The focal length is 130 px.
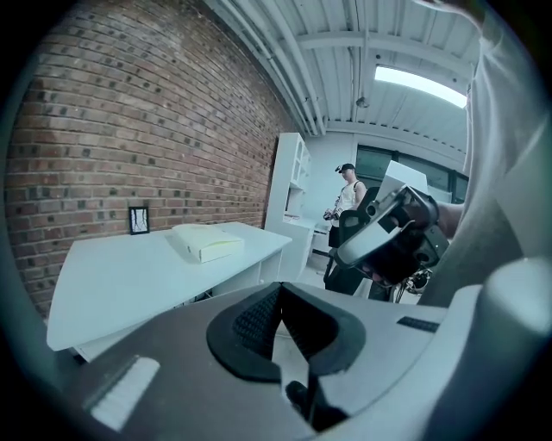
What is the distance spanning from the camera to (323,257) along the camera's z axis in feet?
8.666

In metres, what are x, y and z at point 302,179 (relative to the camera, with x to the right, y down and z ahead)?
(0.394, -0.666, 2.098)

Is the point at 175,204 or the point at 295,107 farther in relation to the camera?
the point at 295,107

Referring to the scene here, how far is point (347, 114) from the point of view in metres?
2.095

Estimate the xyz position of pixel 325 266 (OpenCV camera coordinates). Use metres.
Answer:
(0.853, 0.859, 2.218)

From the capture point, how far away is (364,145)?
251.5 cm

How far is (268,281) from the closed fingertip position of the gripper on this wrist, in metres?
1.105

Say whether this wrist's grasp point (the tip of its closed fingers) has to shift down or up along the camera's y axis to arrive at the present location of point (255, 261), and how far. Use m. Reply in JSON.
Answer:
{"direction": "down", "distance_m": 0.142}

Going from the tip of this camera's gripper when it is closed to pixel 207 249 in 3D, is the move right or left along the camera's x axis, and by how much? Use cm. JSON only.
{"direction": "left", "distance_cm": 28.7}

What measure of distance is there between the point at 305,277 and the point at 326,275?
0.778 meters

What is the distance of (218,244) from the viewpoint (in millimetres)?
518

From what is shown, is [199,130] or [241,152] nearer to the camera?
[199,130]

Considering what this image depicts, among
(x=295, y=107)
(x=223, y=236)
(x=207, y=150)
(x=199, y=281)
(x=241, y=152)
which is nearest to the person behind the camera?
(x=199, y=281)

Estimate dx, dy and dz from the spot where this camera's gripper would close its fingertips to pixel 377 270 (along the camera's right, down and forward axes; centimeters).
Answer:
(12.5, 1.6, 3.5)

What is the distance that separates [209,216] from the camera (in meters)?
1.009

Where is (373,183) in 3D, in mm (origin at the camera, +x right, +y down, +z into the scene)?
(2150, -834, 2542)

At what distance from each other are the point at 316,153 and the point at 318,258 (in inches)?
88.92

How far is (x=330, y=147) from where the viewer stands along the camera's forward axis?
8.356 feet

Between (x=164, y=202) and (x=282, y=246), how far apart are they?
823mm

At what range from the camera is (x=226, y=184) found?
3.633 ft

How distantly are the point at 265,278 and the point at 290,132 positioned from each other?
225.9 cm

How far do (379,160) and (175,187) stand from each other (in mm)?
3665

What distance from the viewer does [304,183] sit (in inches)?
88.19

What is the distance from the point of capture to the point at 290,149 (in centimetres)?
157.5

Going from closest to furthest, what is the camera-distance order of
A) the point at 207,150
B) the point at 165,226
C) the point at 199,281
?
the point at 199,281 < the point at 165,226 < the point at 207,150

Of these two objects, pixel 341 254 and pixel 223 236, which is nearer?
pixel 341 254

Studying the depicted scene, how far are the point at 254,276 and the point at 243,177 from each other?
974 millimetres
